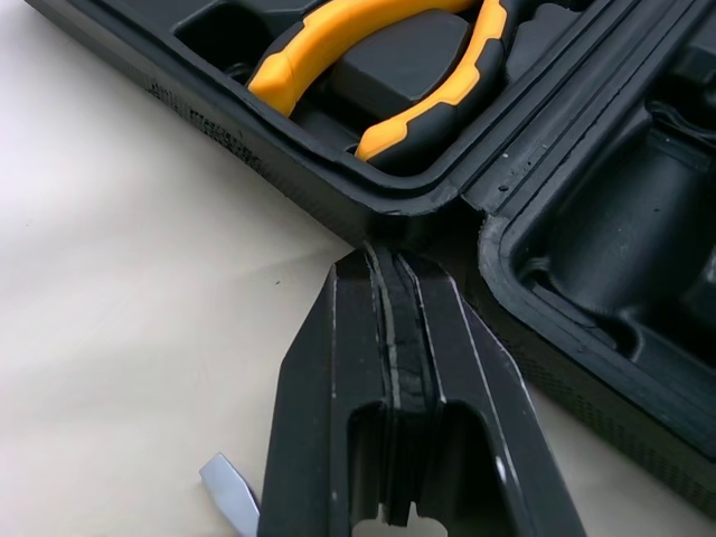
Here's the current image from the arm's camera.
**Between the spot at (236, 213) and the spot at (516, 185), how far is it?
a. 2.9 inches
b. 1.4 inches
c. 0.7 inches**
a

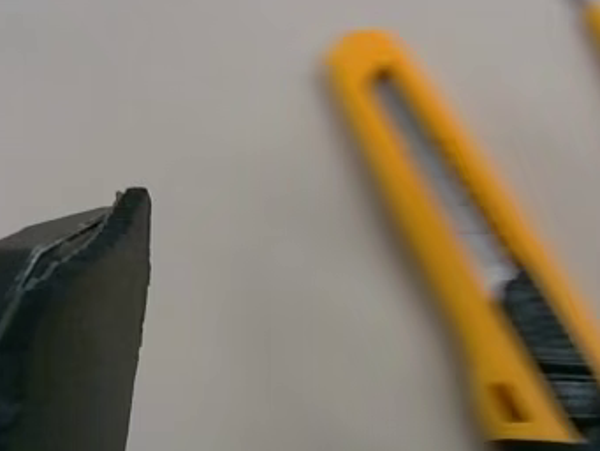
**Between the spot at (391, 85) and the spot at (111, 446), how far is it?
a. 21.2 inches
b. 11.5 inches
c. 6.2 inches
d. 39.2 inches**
c

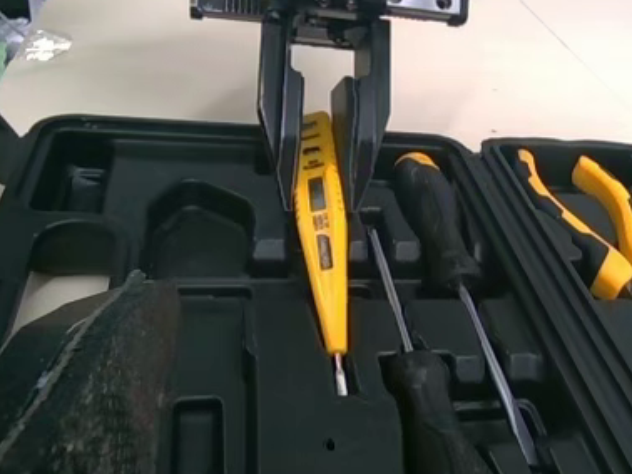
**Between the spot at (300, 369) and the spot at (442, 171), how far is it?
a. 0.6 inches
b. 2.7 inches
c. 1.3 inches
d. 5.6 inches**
d

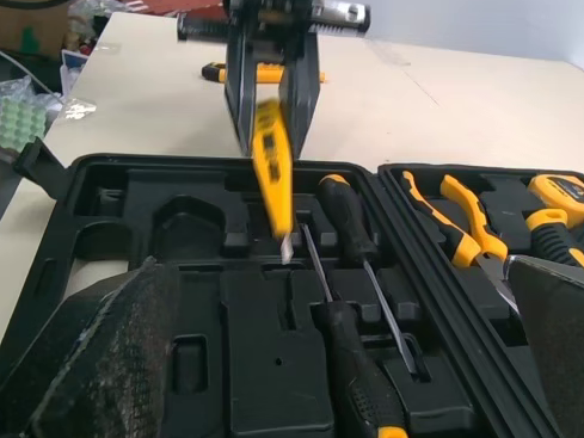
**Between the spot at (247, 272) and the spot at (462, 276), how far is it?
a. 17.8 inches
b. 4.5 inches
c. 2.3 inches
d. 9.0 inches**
b

